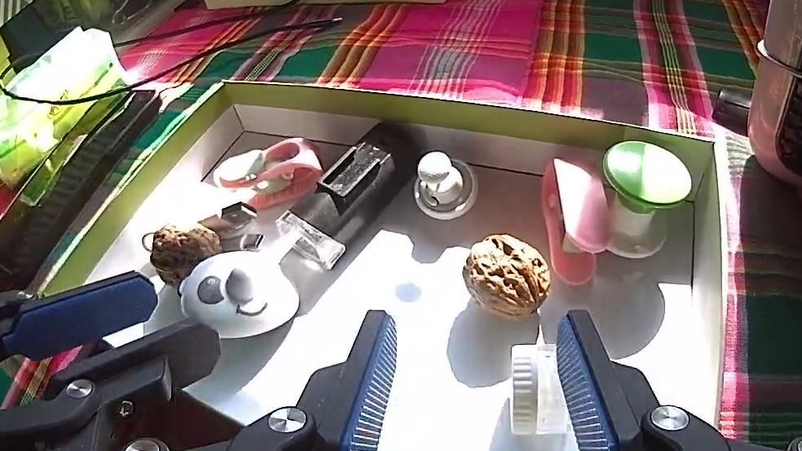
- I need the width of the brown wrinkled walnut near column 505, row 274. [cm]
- 3 cm
